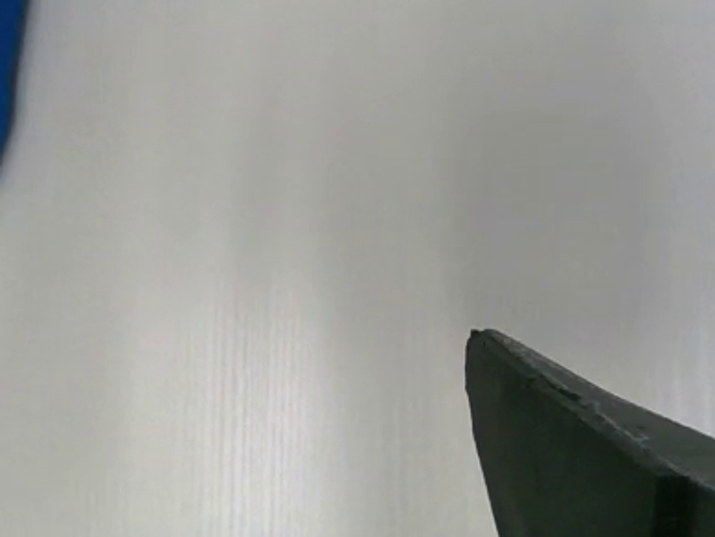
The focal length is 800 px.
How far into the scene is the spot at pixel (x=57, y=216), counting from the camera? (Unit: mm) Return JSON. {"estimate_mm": 363}
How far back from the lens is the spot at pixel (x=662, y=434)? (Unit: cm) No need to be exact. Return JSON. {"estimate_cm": 10}
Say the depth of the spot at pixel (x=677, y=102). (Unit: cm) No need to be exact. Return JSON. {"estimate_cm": 26}
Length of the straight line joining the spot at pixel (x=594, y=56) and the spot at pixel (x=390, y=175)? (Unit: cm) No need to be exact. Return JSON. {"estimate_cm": 8}
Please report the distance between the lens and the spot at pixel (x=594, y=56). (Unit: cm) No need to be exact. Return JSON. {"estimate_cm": 27}
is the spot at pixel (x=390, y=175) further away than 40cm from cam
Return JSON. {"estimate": false}
